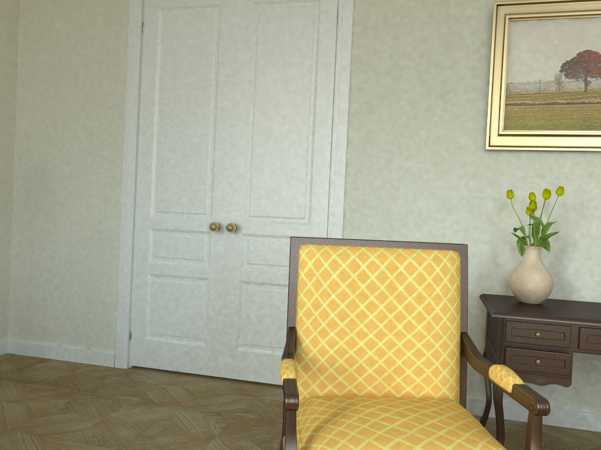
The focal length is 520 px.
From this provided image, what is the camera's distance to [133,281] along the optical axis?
3779mm

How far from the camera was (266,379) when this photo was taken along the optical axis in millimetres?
3523

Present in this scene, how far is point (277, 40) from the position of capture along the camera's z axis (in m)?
3.50

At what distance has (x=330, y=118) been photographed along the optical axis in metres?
3.40

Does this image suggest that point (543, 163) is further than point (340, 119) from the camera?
No

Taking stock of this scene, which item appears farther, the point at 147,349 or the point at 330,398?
the point at 147,349

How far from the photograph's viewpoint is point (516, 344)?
7.85 ft

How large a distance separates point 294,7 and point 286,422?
2876 millimetres

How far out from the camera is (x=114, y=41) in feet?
12.4

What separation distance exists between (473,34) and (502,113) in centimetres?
53

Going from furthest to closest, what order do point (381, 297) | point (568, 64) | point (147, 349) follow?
point (147, 349), point (568, 64), point (381, 297)

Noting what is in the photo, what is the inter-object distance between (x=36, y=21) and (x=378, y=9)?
8.47 ft

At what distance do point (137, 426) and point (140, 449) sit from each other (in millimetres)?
277

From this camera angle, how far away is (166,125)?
3701 mm

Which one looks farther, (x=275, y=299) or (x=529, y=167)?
(x=275, y=299)

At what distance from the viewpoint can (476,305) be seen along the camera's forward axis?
3179mm

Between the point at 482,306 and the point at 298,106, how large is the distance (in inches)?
68.2

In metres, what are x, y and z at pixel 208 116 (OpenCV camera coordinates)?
(-0.64, -0.76, 3.62)

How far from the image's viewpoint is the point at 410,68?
3266 millimetres

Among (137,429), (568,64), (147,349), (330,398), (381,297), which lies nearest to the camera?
(330,398)

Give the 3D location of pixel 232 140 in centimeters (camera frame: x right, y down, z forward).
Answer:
(-47, -58, 357)

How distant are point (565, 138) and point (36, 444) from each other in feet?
10.7

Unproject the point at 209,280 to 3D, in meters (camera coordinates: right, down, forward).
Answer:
(-0.63, 0.39, 3.62)
